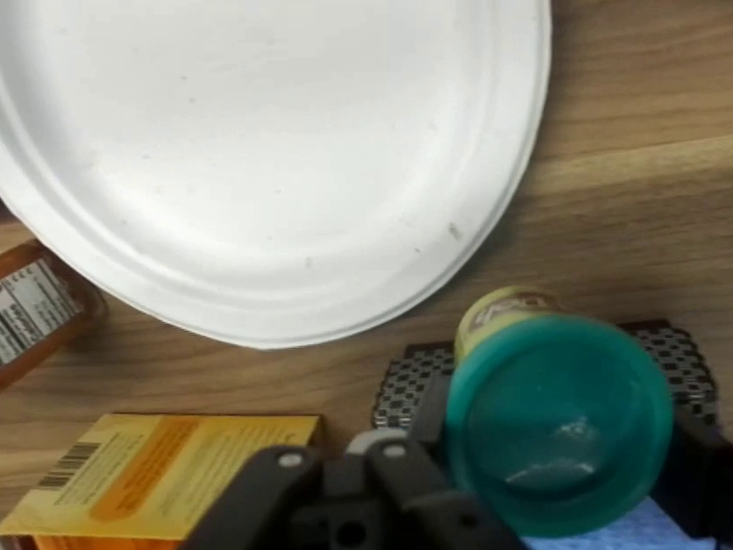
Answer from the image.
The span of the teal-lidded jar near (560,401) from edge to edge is 49mm.
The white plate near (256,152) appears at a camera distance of 251mm.
